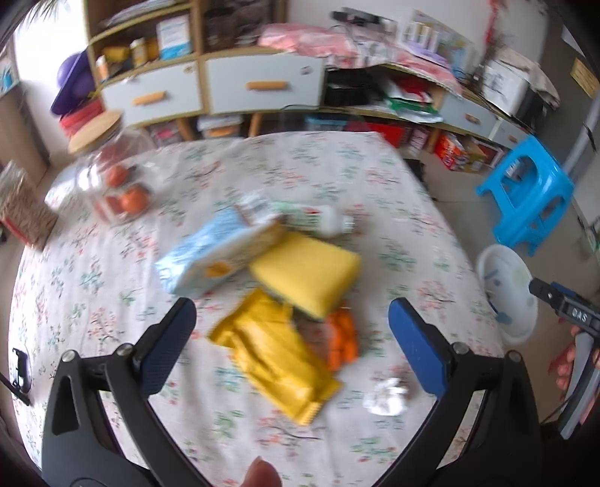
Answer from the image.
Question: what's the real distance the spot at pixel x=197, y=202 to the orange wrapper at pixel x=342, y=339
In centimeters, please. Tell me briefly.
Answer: Looks like 23.6 cm.

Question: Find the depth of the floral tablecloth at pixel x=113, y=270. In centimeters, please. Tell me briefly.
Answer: Maybe 21.4 cm.

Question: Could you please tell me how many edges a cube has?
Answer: Twelve edges

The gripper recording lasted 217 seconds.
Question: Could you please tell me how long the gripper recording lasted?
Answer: The gripper recording lasted 217 seconds.

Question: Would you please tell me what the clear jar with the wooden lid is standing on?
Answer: It is standing on the table covered with a floral cloth.

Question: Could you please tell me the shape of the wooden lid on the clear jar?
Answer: Round and flat

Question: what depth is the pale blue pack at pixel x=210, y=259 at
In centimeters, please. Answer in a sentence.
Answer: The pale blue pack at pixel x=210, y=259 sits about 18.1 cm away.

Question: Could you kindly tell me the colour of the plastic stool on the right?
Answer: The plastic stool is bright blue.

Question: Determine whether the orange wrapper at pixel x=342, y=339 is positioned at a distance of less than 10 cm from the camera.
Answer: no

